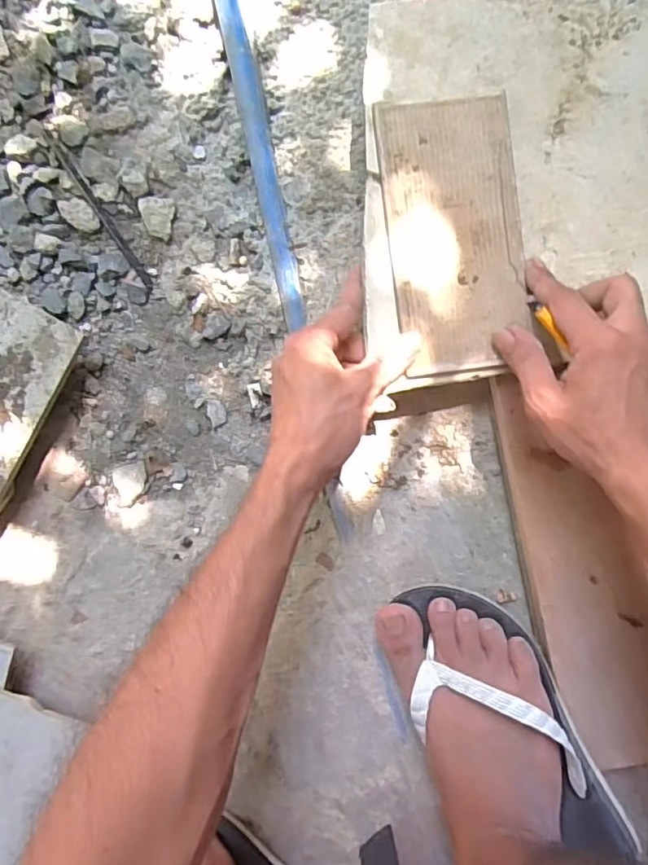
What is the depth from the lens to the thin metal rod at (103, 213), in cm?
48.9
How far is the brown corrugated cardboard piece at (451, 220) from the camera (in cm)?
40.3
